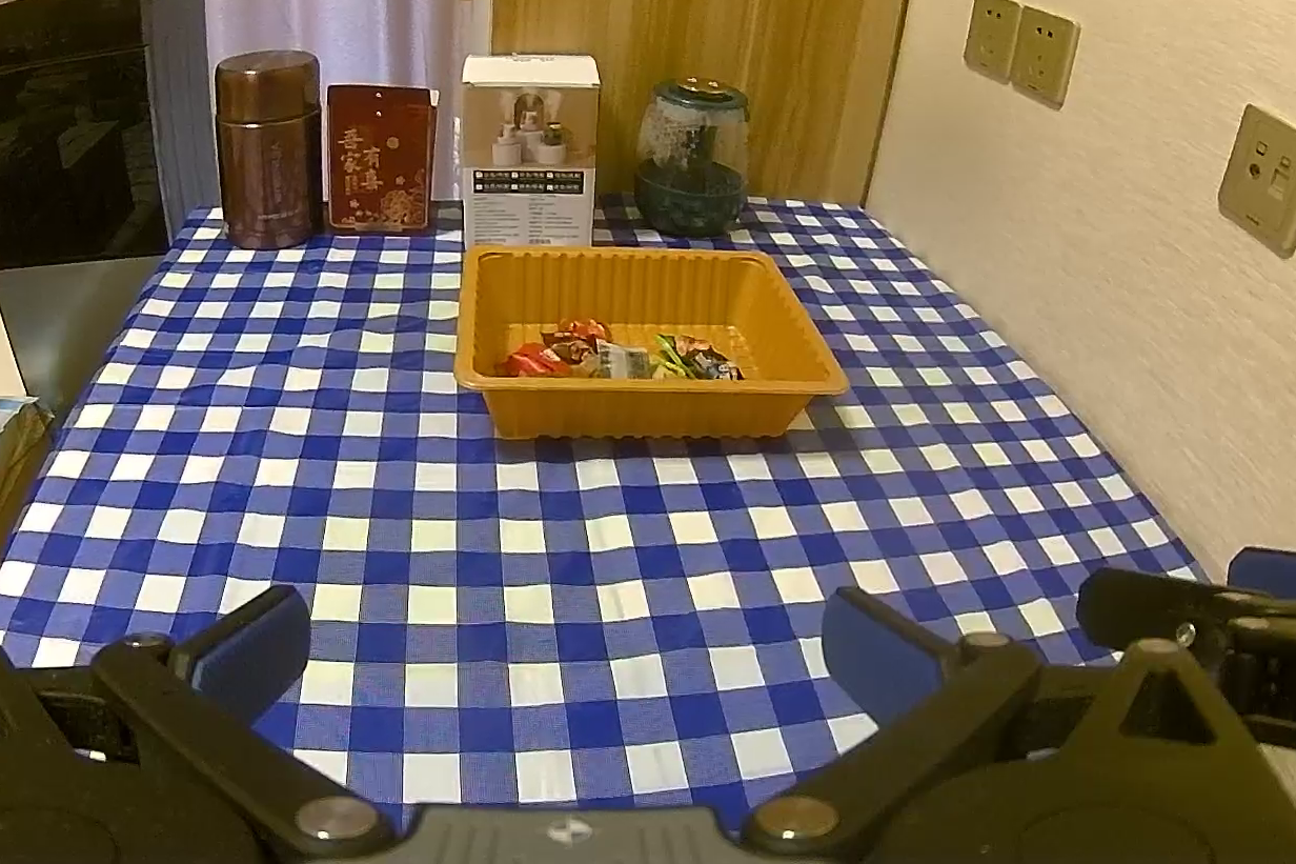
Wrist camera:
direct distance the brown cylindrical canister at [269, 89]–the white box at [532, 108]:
266 mm
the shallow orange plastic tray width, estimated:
277 mm
